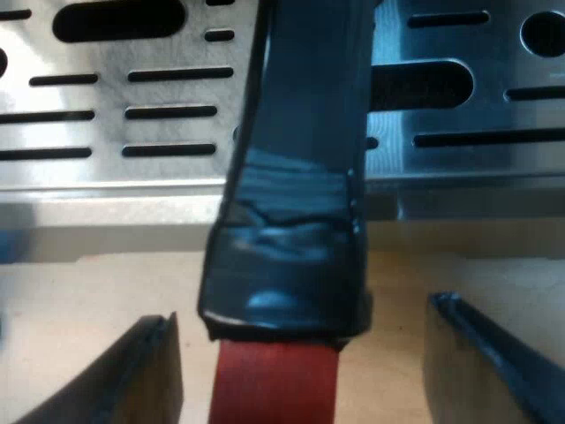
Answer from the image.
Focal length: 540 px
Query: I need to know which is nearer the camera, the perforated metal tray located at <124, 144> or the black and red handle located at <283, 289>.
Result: The black and red handle, I think.
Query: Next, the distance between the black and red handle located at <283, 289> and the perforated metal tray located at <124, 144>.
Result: About 14.6 centimetres, straight-line.
